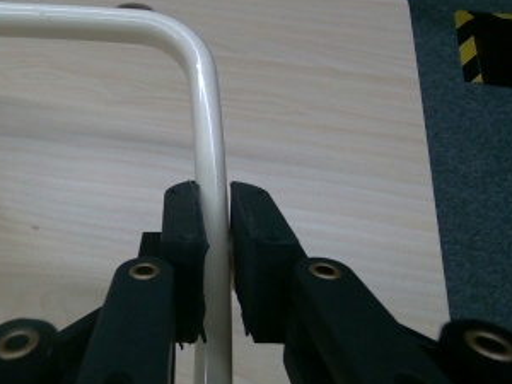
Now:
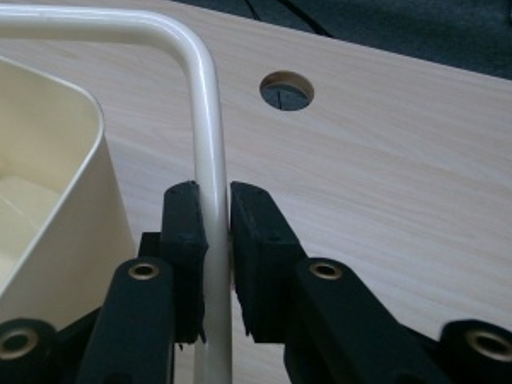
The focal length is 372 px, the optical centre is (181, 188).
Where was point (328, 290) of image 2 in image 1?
on the gripper
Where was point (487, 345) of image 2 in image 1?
on the gripper
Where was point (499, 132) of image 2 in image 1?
[327, 24]
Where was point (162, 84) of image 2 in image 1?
hidden
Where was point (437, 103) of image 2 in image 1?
[272, 9]
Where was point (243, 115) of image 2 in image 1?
[85, 45]
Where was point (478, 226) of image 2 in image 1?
[307, 104]
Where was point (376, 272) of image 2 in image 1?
hidden
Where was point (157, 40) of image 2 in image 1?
moved
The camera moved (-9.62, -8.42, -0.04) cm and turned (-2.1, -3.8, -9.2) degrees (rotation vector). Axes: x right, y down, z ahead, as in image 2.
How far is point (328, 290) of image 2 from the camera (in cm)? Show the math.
In image 1: it moves with the camera, so can't triangulate
Depth ≈ 6.6 cm
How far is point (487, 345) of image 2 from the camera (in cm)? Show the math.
In image 1: it moves with the camera, so can't triangulate
Depth ≈ 5.6 cm
